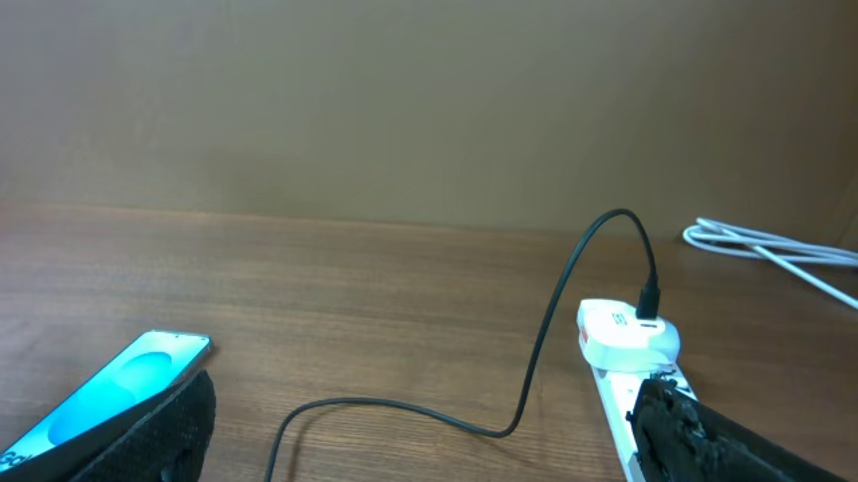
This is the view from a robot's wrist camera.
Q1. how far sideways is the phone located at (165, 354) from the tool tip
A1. The side offset from the fingertips to the phone located at (165, 354) works out to 21.9 centimeters left.

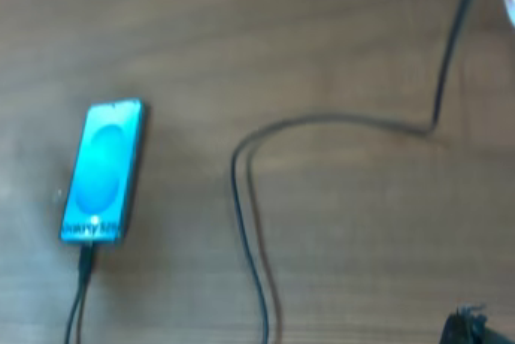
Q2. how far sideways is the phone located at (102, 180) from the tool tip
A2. The side offset from the fingertips to the phone located at (102, 180) works out to 10.1 centimeters left.

